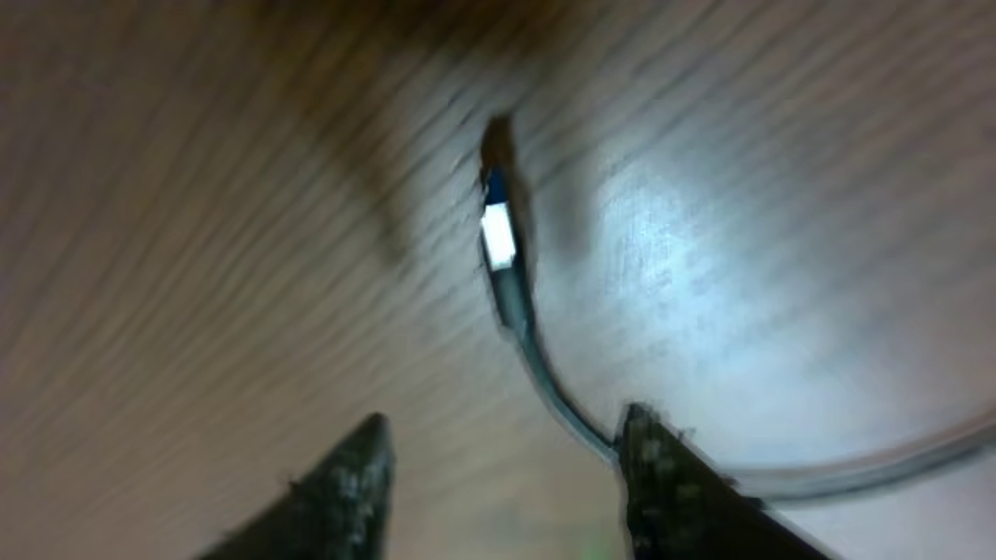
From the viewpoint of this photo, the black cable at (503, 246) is 10.5cm away.
